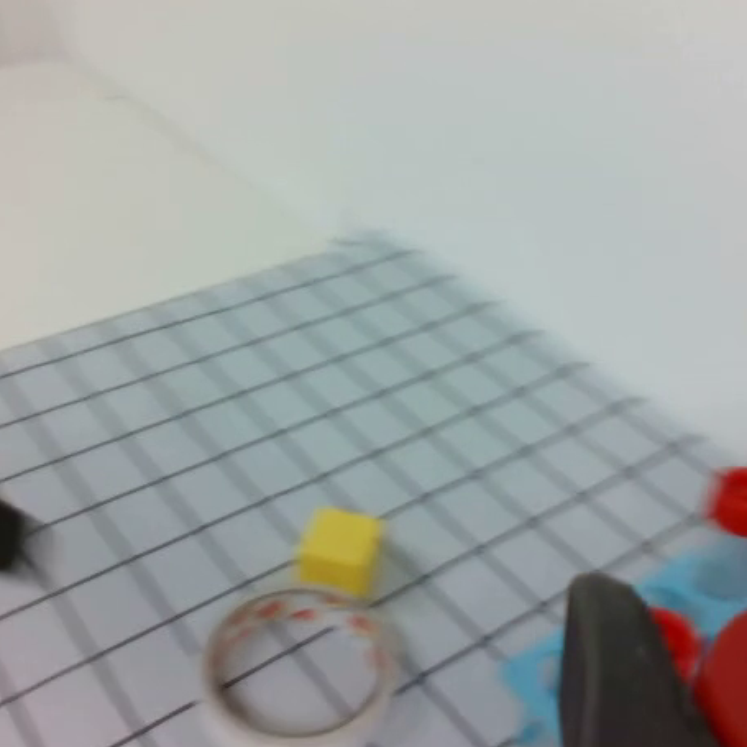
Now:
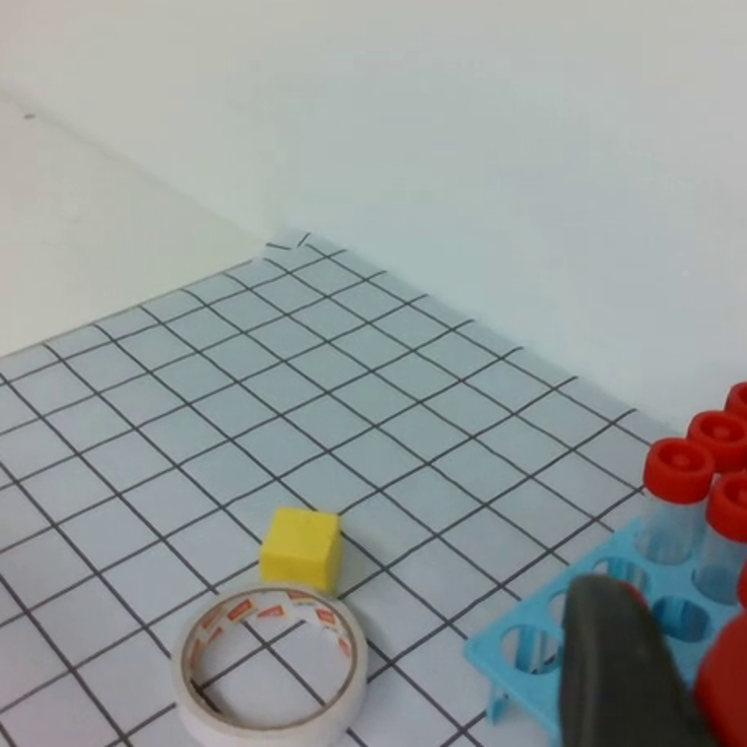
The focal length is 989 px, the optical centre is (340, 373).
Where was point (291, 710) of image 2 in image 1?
[313, 718]
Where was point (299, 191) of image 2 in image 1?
[366, 187]
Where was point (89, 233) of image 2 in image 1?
[154, 218]
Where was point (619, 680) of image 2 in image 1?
on the gripper
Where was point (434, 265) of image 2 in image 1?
[498, 271]
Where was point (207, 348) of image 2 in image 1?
[261, 341]
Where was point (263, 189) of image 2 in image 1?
[330, 184]
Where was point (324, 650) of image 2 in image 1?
[352, 659]
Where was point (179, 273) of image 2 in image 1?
[240, 263]
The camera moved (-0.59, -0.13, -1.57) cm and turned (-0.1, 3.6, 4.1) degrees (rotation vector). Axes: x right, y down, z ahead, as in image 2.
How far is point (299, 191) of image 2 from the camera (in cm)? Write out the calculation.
In image 1: (366, 187)
Lens distortion: small
With the camera's turn undone = (366, 187) rotated by (0.1, -3.6, -4.1) degrees = (290, 186)
Disparity in x = 290 - 299 = -9 px, too small to triangulate
Estimated depth ~ 79.7 cm
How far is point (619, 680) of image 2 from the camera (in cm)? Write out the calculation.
In image 1: it moves with the camera, so can't triangulate
Estimated depth ~ 8.9 cm
